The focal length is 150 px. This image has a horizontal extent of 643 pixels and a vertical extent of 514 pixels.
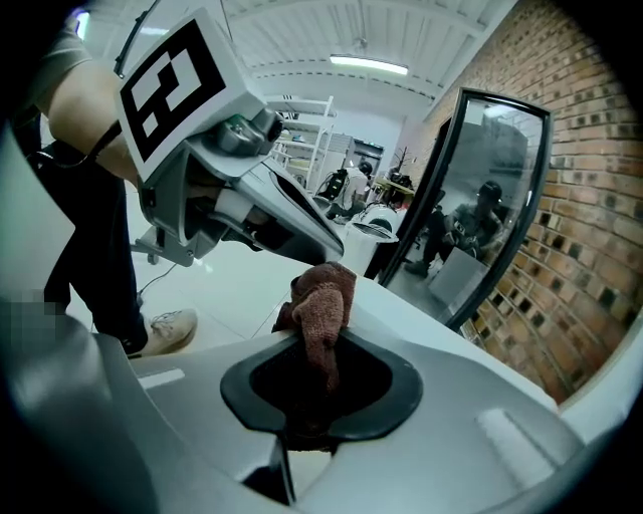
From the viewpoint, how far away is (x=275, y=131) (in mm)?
97

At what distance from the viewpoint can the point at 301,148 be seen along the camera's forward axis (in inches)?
103.11

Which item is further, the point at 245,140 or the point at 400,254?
the point at 400,254

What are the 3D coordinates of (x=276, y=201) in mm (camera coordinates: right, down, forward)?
(-28, -31, 85)

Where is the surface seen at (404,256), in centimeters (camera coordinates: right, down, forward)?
(33.3, 1.5, 58.2)

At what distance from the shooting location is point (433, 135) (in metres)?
1.592

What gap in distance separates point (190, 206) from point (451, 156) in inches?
27.89

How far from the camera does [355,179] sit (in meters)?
1.618

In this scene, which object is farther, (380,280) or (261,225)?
(380,280)

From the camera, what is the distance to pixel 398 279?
0.619m

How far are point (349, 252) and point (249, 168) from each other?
72.2 centimetres

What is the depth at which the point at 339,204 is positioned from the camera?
174.6 centimetres

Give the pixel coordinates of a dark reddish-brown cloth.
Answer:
(325,296)

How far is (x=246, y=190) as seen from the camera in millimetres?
72

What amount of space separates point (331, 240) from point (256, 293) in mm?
566

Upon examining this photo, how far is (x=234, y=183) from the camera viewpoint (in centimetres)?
6.7

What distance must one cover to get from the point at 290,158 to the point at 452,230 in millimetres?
2972
